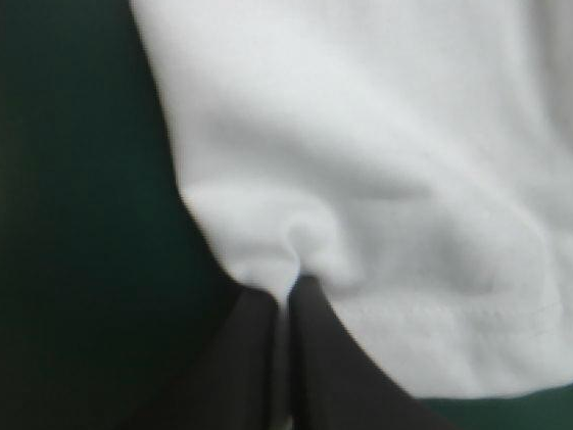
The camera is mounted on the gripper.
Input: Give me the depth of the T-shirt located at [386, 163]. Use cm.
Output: 11.9 cm
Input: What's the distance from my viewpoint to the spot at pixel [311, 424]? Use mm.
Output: 67 mm
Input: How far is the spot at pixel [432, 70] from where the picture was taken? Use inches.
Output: 4.8 in
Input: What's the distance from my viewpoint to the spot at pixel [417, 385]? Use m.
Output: 0.140 m
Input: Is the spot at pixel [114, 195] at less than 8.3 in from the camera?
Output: yes
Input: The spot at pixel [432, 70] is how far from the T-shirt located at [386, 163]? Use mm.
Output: 26 mm
